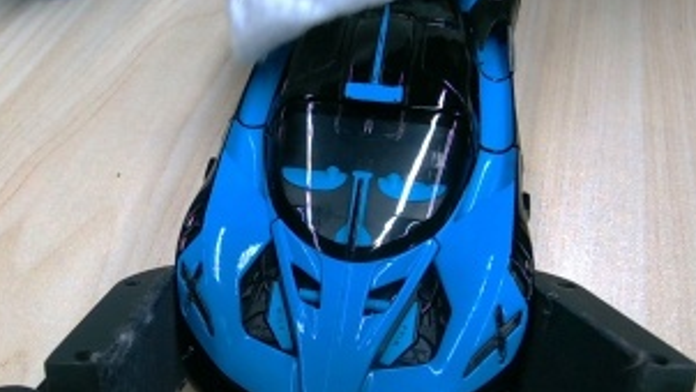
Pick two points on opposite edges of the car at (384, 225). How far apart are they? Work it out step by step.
Real size: about 6.0 cm
Endpoints: (181, 236), (526, 218)
Size in the image = sqrt((526 - 181)^2 + (236 - 218)^2) = 345 px
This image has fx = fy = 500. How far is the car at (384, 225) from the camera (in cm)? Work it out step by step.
Distance from the camera = focal length * real size / size in the image = 500 * 6.0 / 345 = 8.7 cm
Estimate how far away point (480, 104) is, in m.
0.091
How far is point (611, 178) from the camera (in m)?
0.128
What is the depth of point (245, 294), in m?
0.083
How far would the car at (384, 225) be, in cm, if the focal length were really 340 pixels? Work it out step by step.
Distance from the camera = focal length * real size / size in the image = 340 * 6.0 / 345 = 5.9 cm
